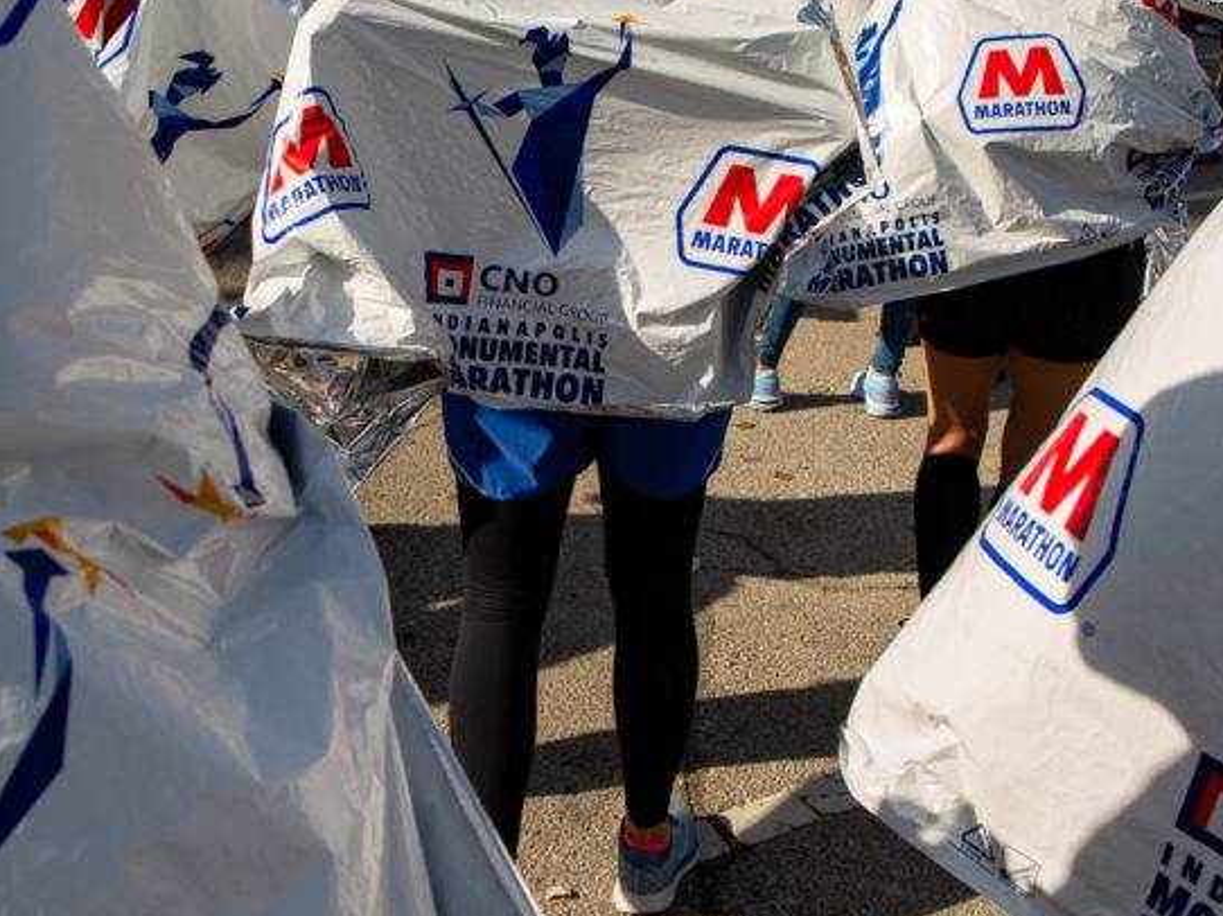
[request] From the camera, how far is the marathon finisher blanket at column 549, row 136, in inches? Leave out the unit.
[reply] 90.1
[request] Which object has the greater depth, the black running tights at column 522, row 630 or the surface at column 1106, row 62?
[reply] surface at column 1106, row 62
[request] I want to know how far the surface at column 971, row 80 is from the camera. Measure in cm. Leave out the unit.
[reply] 291.9
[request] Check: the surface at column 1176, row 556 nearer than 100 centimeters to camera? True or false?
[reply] False
